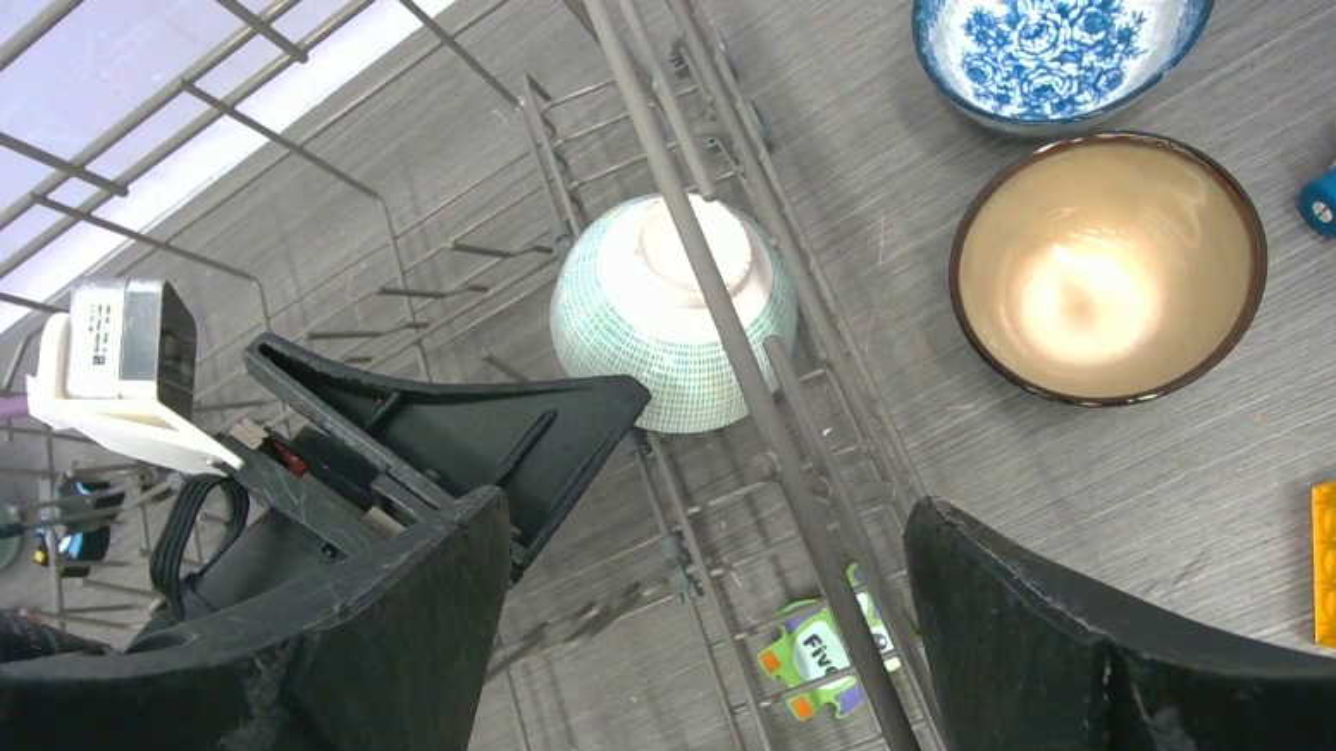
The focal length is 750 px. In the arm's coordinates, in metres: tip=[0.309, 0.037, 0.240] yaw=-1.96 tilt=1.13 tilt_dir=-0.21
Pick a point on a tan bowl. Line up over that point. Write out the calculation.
Tan bowl: pixel (1107, 271)
Going straight down, the gripper lands at: (885, 555)
Error right in the picture ≈ 0.107 m
Error up in the picture ≈ 0.121 m
Picture right, in the arm's axes = (cos(yaw), sin(yaw)) = (cos(-1.96), sin(-1.96)) = (-0.379, -0.925)
Picture up, in the arm's axes = (-sin(yaw), cos(yaw)) = (0.925, -0.379)
Move = error right × picture right + error up × picture up = 0.107 × (-0.379, -0.925) + 0.121 × (0.925, -0.379) = (0.071, -0.145) m
Goal = tip + move = (0.309, 0.037) + (0.071, -0.145) = (0.380, -0.108) m
Distance to move = √(0.071² + (-0.145)²) = 0.161 m
Lined up already (within 0.02 m)? 0.161 ≥ 0.02, so no
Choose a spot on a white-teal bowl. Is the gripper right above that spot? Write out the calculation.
White-teal bowl: pixel (630, 317)
Going straight down, the gripper lands at: (885, 555)
Error right in the picture ≈ -0.074 m
Error up in the picture ≈ 0.088 m
Picture right, in the arm's axes = (cos(yaw), sin(yaw)) = (cos(-1.96), sin(-1.96)) = (-0.379, -0.925)
Picture up, in the arm's axes = (-sin(yaw), cos(yaw)) = (0.925, -0.379)
Move = error right × picture right + error up × picture up = -0.074 × (-0.379, -0.925) + 0.088 × (0.925, -0.379) = (0.109, 0.035) m
Goal = tip + move = (0.309, 0.037) + (0.109, 0.035) = (0.418, 0.072) m
Distance to move = √(0.109² + 0.035²) = 0.114 m
Lined up (within 0.02 m)? 0.114 ≥ 0.02, so no
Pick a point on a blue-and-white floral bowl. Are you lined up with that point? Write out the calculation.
Blue-and-white floral bowl: pixel (1042, 64)
Going straight down, the gripper lands at: (885, 555)
Error right in the picture ≈ 0.092 m
Error up in the picture ≈ 0.230 m
Picture right, in the arm's axes = (cos(yaw), sin(yaw)) = (cos(-1.96), sin(-1.96)) = (-0.379, -0.925)
Picture up, in the arm's axes = (-sin(yaw), cos(yaw)) = (0.925, -0.379)
Move = error right × picture right + error up × picture up = 0.092 × (-0.379, -0.925) + 0.230 × (0.925, -0.379) = (0.178, -0.172) m
Goal = tip + move = (0.309, 0.037) + (0.178, -0.172) = (0.487, -0.135) m
Distance to move = √(0.178² + (-0.172)²) = 0.248 m
Lined up (within 0.02 m)? 0.248 ≥ 0.02, so no
